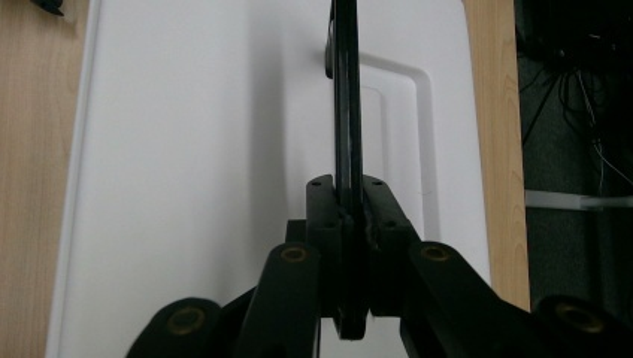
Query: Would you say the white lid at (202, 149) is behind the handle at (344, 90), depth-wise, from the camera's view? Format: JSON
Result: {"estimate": true}
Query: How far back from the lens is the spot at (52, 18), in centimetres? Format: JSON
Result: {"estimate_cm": 24.3}
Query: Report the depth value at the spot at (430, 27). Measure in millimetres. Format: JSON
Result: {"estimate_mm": 354}
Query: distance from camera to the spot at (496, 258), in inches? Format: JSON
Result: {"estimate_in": 15.1}
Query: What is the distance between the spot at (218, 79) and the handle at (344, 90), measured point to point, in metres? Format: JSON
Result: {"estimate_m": 0.210}
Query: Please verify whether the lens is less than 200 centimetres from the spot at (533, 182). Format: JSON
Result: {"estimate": true}
